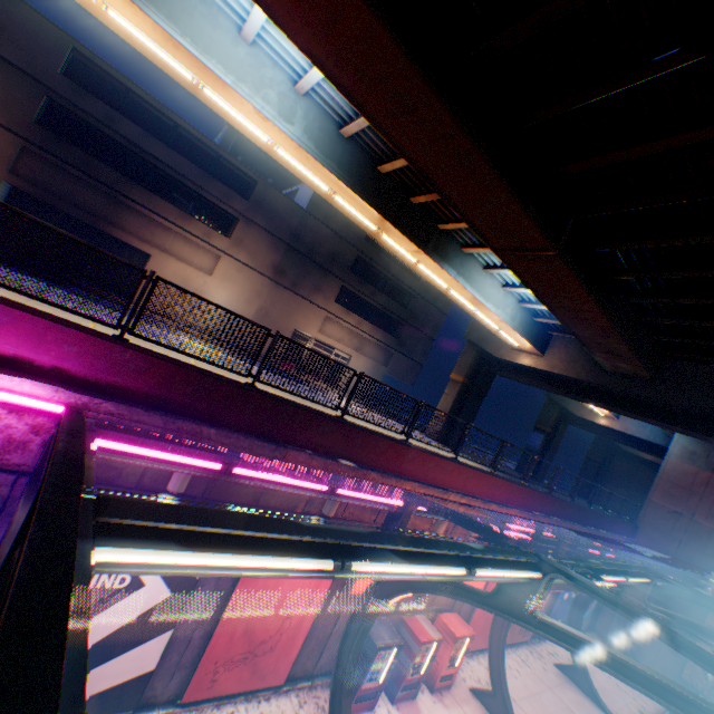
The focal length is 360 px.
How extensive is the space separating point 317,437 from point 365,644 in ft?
20.7

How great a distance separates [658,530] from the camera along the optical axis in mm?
22125

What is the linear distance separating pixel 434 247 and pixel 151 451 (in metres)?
12.8

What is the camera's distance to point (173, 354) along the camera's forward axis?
39.2 feet

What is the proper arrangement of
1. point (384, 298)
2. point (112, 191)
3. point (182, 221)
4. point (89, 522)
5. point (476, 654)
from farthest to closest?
point (384, 298), point (182, 221), point (112, 191), point (476, 654), point (89, 522)

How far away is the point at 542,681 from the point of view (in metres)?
15.0

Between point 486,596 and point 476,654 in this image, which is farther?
point 476,654

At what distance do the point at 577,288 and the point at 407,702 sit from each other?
13875 mm

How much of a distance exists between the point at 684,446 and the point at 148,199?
3729 cm

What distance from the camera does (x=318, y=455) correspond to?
320 inches

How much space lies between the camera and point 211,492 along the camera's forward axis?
7.12m

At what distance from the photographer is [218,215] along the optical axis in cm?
2562

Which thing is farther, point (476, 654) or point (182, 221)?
point (182, 221)

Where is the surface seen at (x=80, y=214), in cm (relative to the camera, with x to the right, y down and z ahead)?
(-1613, -831, 2086)

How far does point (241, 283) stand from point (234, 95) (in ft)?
57.1

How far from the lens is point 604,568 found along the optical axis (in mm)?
8750

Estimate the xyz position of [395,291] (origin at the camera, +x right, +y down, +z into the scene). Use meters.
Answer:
(3.79, -6.43, 35.16)

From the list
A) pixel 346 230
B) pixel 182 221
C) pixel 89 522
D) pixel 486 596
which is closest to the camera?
pixel 89 522

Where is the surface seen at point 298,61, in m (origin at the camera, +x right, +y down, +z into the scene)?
(-1.61, -8.12, 9.83)

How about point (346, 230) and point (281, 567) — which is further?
point (346, 230)

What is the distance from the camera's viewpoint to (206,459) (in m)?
5.95

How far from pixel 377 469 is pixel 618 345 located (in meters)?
11.7

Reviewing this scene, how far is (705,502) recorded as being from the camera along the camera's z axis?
21.1 metres
